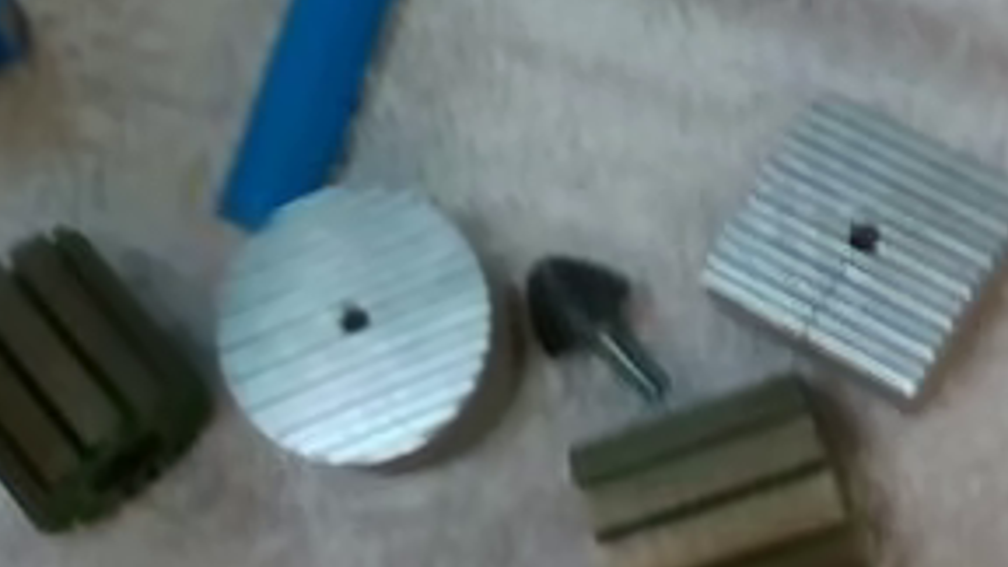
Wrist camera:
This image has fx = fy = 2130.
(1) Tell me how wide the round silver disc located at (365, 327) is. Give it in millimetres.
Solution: 49 mm
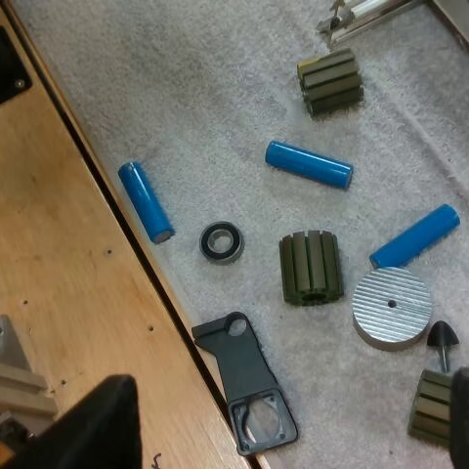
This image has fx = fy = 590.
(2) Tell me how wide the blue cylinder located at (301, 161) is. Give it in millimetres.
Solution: 18 mm
